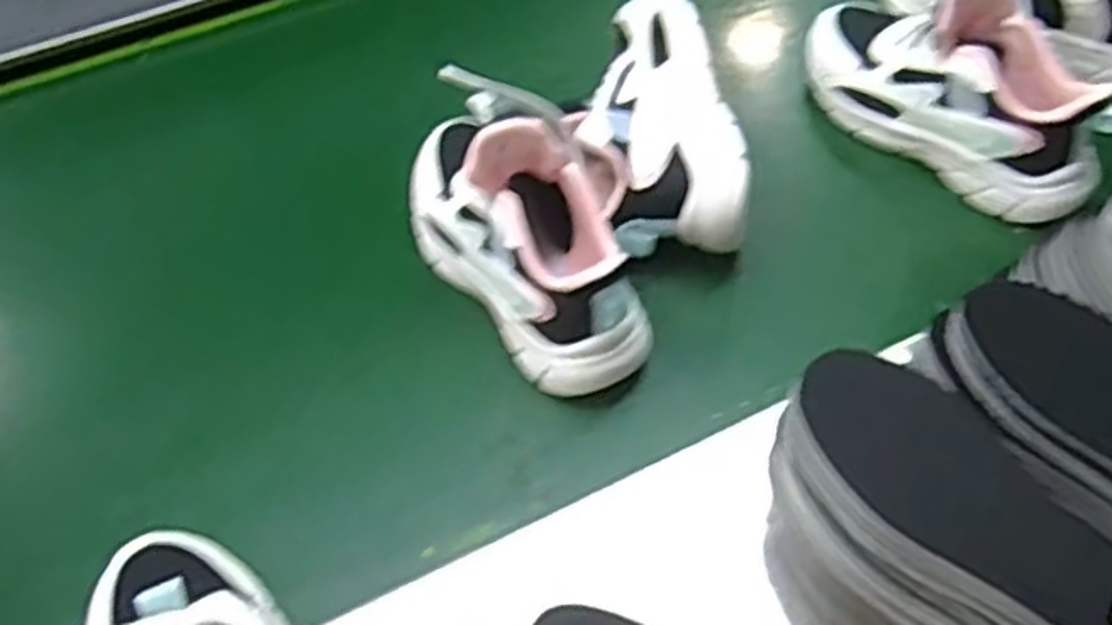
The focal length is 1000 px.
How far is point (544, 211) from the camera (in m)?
0.567
